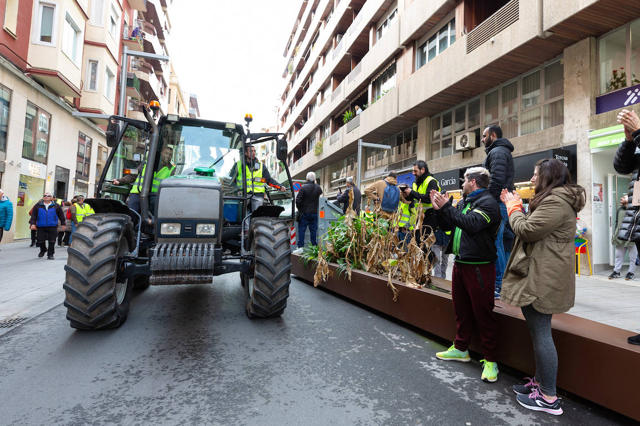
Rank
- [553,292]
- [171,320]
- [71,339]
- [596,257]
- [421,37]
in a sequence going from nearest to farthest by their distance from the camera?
1. [553,292]
2. [71,339]
3. [171,320]
4. [596,257]
5. [421,37]

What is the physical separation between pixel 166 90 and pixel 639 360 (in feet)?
166

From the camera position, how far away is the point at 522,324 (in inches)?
124

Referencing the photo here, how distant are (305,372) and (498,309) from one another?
5.71 ft

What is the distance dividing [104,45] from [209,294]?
66.4ft

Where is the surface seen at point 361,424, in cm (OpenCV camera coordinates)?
(25, 127, 244)

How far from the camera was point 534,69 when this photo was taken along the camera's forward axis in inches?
507

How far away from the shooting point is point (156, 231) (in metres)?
4.32

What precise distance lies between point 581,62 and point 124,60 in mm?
15057

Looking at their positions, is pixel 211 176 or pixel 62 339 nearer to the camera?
pixel 62 339

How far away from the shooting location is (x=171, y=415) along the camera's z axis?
2530 mm

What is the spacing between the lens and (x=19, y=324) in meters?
4.68

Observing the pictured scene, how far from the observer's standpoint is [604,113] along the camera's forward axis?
10.2 m

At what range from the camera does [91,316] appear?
3895 mm

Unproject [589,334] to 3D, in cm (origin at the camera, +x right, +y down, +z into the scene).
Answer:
(185, 84, 278)

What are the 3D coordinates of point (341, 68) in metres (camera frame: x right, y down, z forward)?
(1.53, -10.33, 29.63)

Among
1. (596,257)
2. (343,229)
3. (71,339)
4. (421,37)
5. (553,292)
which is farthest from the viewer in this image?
(421,37)

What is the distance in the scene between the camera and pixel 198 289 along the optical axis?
6.87 metres

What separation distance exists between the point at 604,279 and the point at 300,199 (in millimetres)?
7035

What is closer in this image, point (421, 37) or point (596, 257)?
point (596, 257)

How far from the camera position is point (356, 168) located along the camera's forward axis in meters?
27.3

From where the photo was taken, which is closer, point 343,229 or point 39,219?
point 343,229

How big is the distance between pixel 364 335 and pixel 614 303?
441cm
